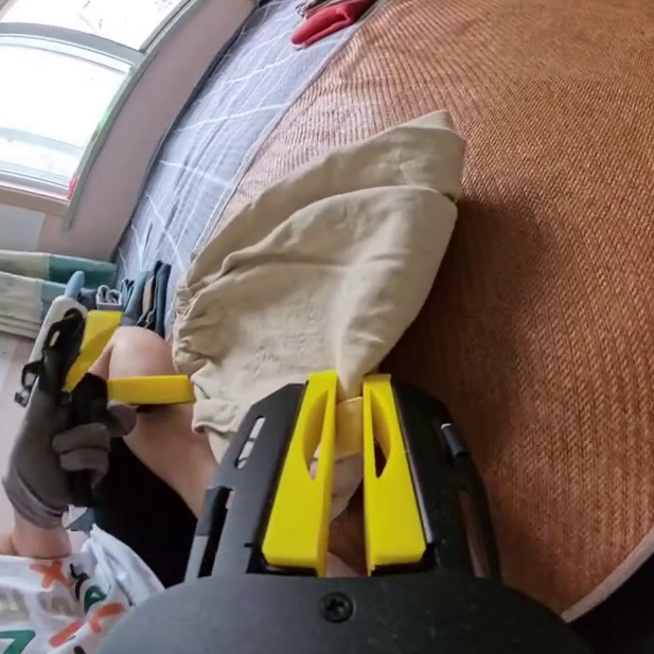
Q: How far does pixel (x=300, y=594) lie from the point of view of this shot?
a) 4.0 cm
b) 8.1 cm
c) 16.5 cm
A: a) 4.0 cm
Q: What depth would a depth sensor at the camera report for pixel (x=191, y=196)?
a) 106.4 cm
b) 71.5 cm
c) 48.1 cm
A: b) 71.5 cm
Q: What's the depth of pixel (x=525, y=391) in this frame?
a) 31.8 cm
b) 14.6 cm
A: b) 14.6 cm
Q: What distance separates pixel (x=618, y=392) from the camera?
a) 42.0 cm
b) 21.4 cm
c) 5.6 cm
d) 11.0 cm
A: d) 11.0 cm
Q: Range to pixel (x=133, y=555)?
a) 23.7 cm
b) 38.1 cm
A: a) 23.7 cm
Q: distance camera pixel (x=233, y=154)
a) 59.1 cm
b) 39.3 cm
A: a) 59.1 cm
